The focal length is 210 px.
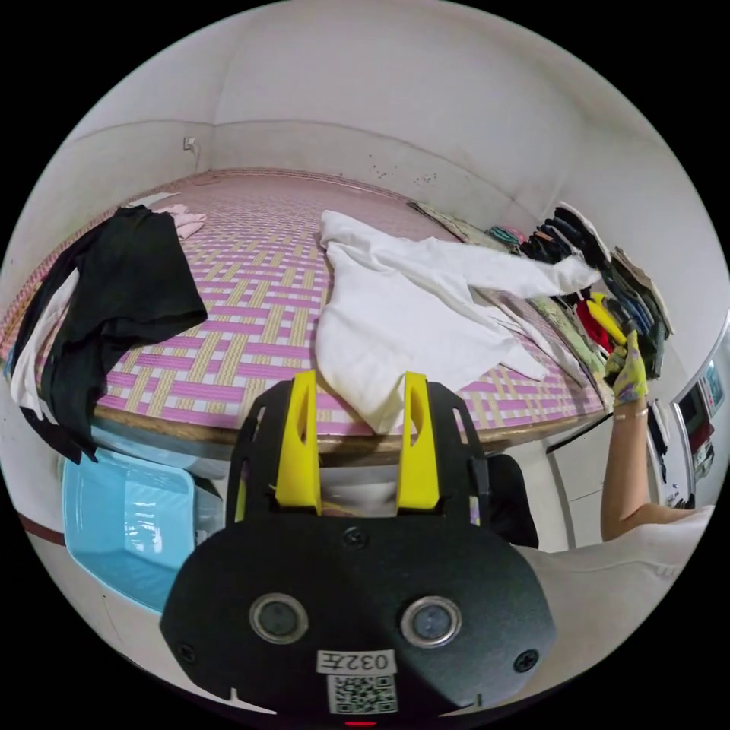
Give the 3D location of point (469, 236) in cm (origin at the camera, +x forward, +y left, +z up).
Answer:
(118.8, -68.4, 92.3)

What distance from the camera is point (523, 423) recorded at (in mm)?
273

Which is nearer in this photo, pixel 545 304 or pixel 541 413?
pixel 541 413

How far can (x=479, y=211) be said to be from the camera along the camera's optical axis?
1.73 m

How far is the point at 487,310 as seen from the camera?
1.499 feet

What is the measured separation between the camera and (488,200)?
5.254 ft

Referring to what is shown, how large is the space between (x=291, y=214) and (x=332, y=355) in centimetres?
69.7

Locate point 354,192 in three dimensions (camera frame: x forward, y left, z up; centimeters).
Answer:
(134.9, 11.0, 144.4)

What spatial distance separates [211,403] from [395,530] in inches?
8.00

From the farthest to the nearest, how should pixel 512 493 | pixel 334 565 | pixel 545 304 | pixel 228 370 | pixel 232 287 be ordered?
pixel 545 304
pixel 512 493
pixel 232 287
pixel 228 370
pixel 334 565

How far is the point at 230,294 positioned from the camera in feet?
0.88

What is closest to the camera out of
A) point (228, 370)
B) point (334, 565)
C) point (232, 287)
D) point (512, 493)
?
point (334, 565)

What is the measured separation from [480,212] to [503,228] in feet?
1.00

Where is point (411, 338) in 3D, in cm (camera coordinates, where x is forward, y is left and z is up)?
(29.8, -6.1, 4.9)

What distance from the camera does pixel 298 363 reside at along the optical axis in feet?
0.76

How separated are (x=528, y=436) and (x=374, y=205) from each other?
4.634 feet

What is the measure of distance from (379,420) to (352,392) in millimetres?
35

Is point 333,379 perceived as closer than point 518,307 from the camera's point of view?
Yes

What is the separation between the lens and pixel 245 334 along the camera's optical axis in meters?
0.23

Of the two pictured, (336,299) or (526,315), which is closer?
(336,299)

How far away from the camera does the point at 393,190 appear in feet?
5.34

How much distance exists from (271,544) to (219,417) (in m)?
0.17

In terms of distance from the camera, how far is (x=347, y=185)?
4.889 ft
